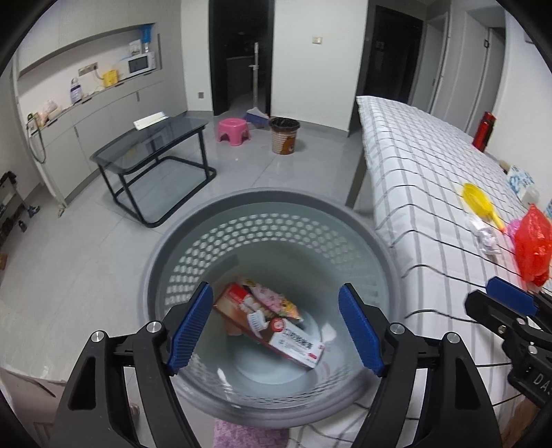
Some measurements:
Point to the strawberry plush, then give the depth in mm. I can't spot any strawberry plush.
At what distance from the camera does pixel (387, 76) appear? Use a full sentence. Pixel (387, 76) is at a depth of 2393mm.
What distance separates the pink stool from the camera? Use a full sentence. In this image, the depth of the pink stool is roughly 1745mm.
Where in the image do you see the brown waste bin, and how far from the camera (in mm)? (284, 136), 1614mm
